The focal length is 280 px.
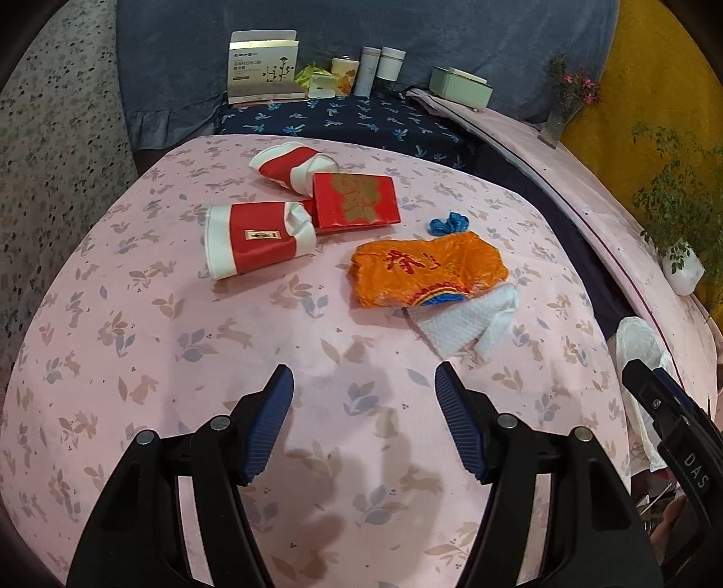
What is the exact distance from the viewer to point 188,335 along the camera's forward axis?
0.18 metres

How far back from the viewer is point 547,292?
286 mm

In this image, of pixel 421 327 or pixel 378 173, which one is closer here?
pixel 421 327

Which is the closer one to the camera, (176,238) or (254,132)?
(176,238)

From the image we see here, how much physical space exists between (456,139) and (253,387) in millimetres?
801

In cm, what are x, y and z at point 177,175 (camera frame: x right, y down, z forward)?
(-26.3, -16.8, 30.6)

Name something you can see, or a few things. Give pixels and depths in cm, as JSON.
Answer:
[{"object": "red packet", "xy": [357, 201], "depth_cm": 25.3}, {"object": "white tissue", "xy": [466, 328], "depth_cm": 20.7}, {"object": "pink tablecloth", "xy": [136, 344], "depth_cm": 16.1}, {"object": "orange wrapper", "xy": [427, 272], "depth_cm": 20.5}, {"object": "blue scrap", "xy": [448, 224], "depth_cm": 29.8}]

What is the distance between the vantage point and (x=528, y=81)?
767mm

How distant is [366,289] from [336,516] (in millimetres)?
153

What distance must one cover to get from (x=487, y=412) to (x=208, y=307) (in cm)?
20.0

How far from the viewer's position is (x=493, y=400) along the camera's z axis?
19.2cm

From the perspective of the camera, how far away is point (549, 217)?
598 millimetres

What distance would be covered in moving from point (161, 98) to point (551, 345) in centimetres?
101.7

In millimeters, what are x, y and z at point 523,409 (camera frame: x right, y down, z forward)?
(135, 96, 190)

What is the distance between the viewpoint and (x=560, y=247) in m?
0.36

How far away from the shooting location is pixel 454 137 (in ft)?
2.25

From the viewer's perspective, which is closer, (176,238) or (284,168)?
(176,238)

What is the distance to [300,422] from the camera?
16.1 cm
